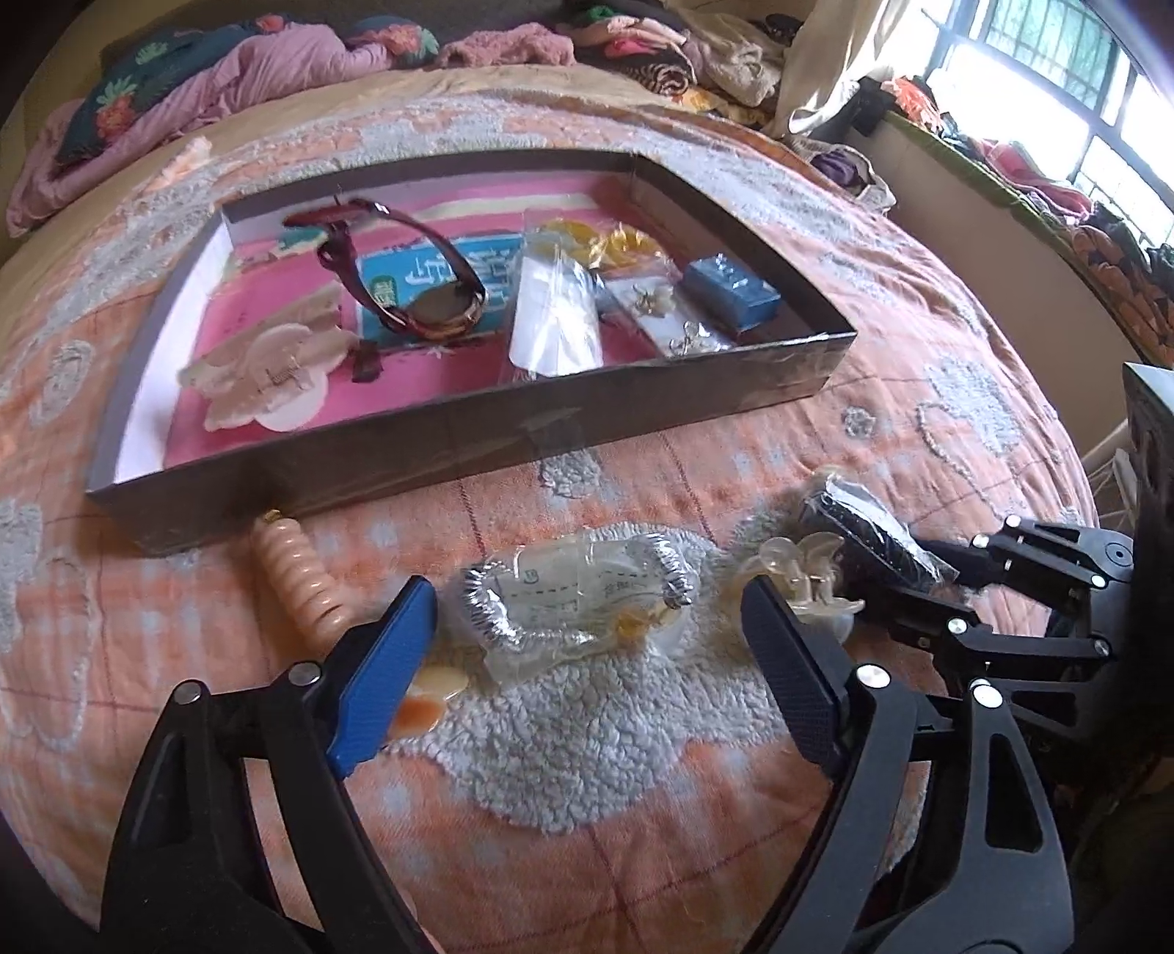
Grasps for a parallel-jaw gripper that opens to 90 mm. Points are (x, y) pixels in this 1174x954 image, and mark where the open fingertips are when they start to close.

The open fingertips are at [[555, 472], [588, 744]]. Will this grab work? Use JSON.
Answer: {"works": false, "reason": "slips"}

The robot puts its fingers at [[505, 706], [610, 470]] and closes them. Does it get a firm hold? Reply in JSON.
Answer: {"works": false, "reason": "slips"}

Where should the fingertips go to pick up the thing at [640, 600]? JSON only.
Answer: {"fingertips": [[422, 619], [699, 572]]}

